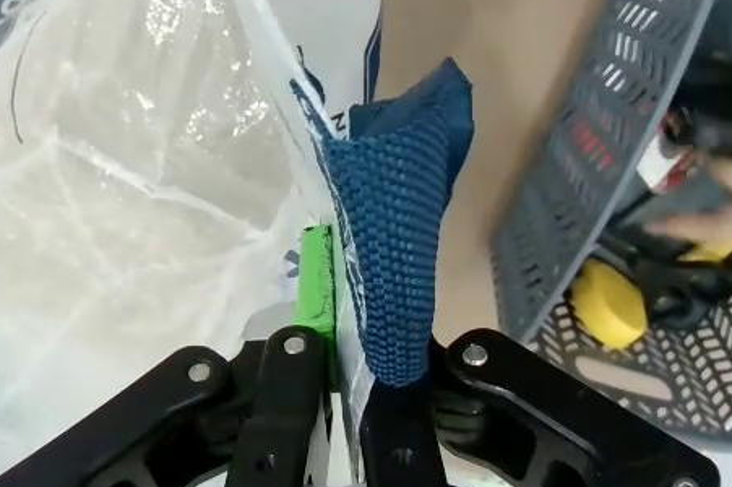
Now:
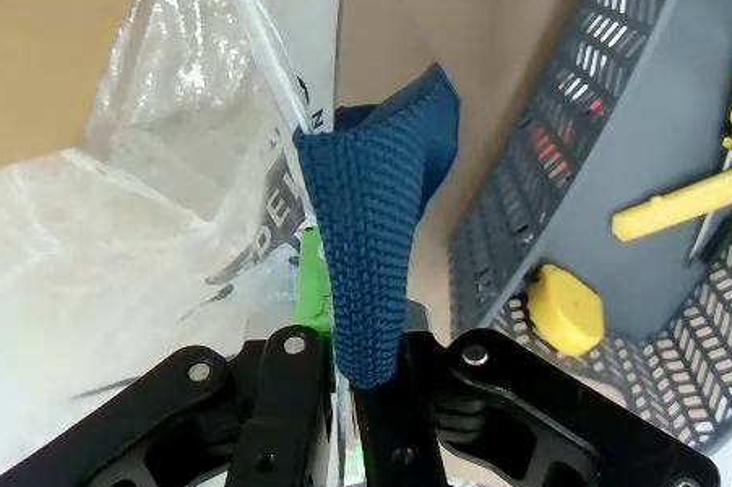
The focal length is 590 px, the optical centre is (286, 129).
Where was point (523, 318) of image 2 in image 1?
[567, 314]
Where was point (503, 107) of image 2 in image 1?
[543, 101]
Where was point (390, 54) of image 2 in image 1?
[428, 51]
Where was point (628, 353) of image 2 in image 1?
[671, 343]
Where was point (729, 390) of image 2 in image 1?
out of view
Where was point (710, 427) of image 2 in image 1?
out of view
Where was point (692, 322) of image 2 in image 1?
out of view
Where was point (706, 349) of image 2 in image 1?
out of view
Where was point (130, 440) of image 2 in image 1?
on the gripper
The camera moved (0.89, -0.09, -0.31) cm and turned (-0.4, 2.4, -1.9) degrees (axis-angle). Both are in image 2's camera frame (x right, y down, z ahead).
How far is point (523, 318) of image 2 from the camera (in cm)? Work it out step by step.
Match in image 1: (567, 314)
Lens distortion: too large to triangulate
Depth by eye ≈ 35.3 cm
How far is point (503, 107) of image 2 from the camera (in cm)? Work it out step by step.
Match in image 1: (543, 101)
Lens distortion: too large to triangulate
Depth by eye ≈ 33.9 cm
